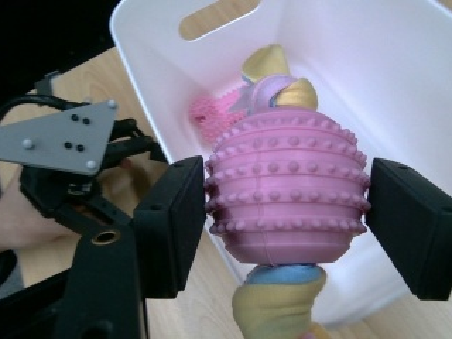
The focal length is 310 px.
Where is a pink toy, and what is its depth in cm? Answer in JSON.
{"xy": [286, 185], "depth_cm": 8.3}
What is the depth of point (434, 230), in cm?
7.1
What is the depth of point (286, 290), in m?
0.080
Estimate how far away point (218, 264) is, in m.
0.282
